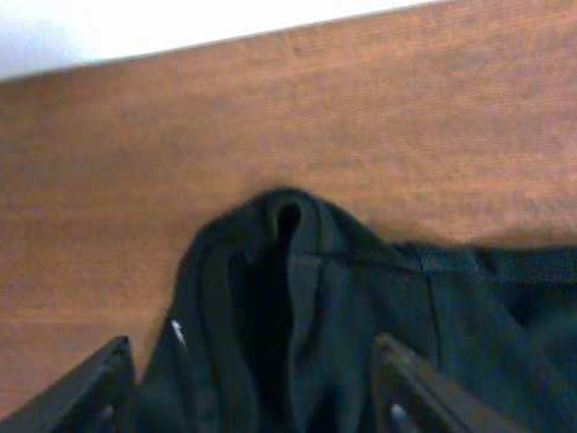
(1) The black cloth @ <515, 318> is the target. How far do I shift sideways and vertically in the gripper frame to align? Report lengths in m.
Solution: 0.10 metres right / 0.03 metres down
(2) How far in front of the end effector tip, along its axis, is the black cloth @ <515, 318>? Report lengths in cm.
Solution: 5 centimetres
